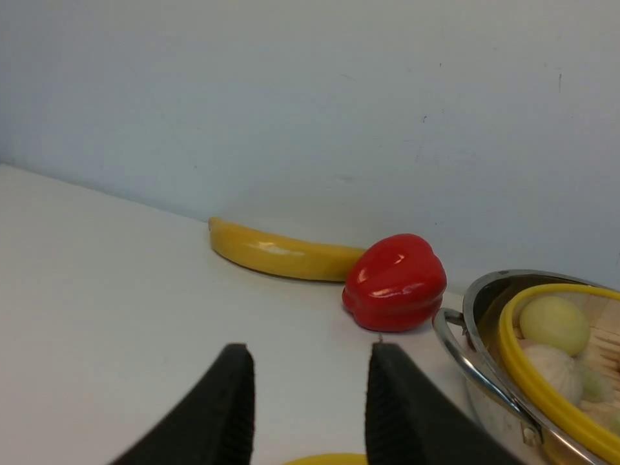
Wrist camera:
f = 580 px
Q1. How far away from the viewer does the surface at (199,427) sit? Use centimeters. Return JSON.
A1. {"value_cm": 8.1}

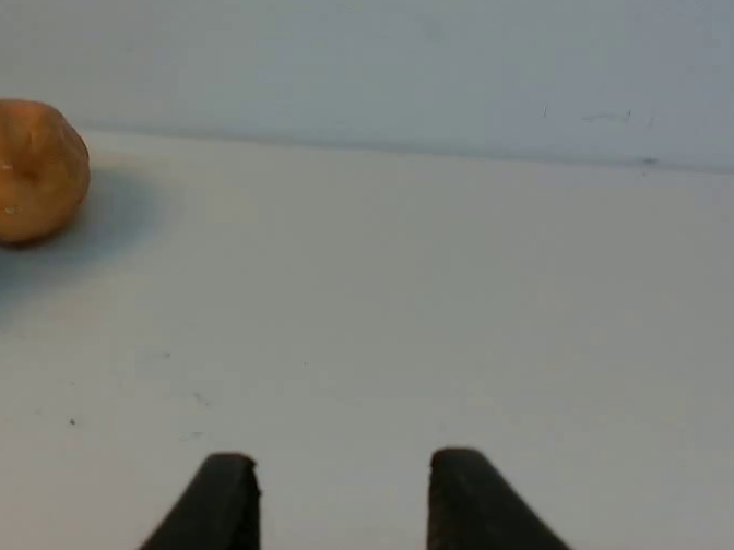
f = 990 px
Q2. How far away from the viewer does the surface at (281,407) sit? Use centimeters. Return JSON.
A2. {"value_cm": 38.5}

